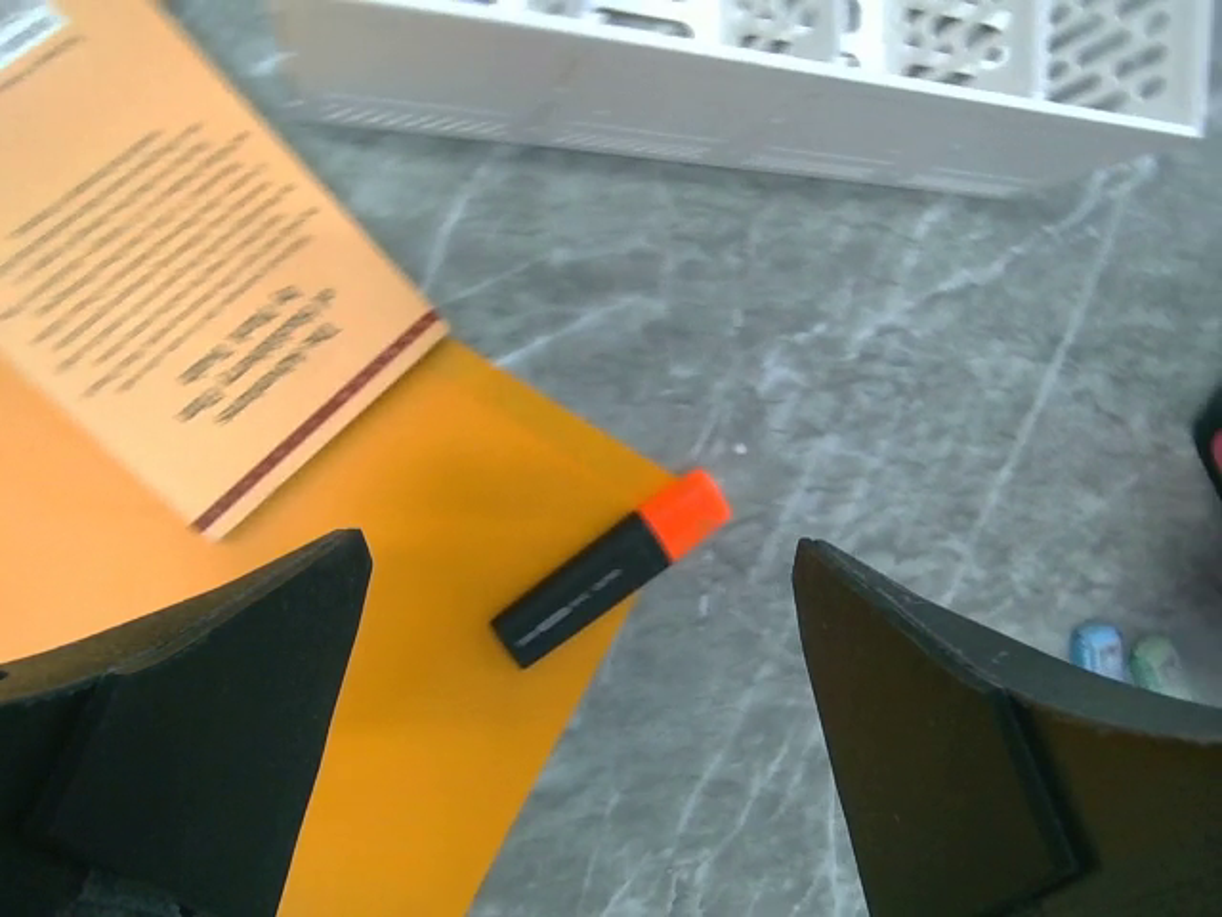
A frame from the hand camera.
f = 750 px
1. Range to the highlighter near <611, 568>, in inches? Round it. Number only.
12
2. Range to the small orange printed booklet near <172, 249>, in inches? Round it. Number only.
9
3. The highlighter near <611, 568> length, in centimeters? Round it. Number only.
10
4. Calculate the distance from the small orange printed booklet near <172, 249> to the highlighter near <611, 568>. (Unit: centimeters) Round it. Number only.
18
